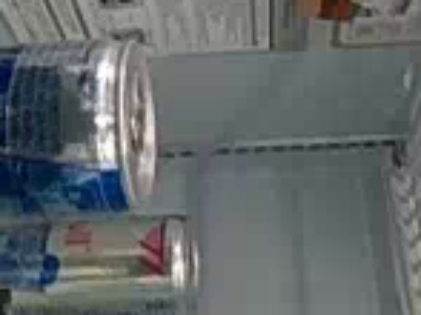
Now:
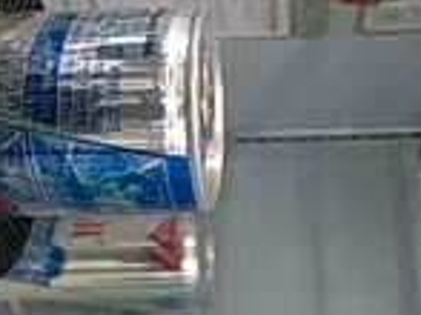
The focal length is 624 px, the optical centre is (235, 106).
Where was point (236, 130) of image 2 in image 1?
[220, 141]
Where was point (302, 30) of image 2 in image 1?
[281, 44]
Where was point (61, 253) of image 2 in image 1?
[55, 261]
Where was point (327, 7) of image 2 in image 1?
[305, 22]
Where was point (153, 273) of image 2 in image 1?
[143, 278]
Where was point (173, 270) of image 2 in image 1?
[162, 275]
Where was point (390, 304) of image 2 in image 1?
[369, 306]
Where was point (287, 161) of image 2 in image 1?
[268, 170]
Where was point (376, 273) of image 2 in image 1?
[355, 276]
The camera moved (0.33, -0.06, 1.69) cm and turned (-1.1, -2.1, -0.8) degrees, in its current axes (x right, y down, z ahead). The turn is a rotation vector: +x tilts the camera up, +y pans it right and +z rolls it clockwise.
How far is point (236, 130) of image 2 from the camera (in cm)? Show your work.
Match in image 1: (220, 141)
Lens distortion: small
With the camera's turn undone = (220, 141) rotated by (1.1, 2.1, 0.8) degrees = (242, 129)
Disparity in x = 242 - 236 = 6 px, too small to triangulate
Estimated depth ≈ 44.8 cm
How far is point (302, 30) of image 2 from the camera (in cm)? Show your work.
Match in image 1: (281, 44)
Lens distortion: small
With the camera's turn undone = (281, 44) rotated by (1.1, 2.1, 0.8) degrees = (305, 32)
Disparity in x = 305 - 302 = 3 px, too small to triangulate
Estimated depth ≈ 34.0 cm
